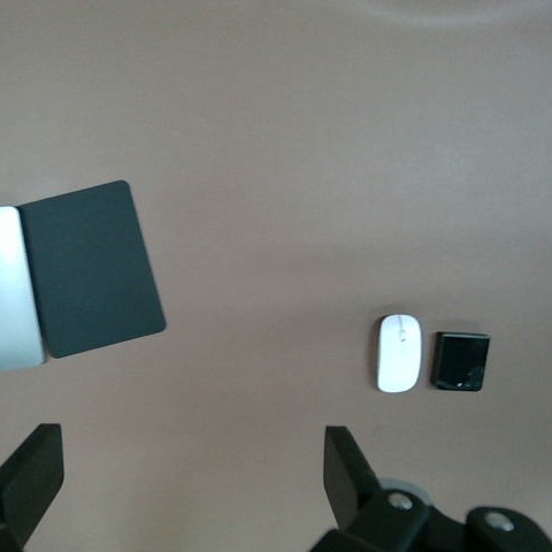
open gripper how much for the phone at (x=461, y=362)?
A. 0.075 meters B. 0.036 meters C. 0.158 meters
A
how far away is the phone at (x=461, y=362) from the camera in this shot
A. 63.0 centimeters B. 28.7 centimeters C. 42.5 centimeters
A
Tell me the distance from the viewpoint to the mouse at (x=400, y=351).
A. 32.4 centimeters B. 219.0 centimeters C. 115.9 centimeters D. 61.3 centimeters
D
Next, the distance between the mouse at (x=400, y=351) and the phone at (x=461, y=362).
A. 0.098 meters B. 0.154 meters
A
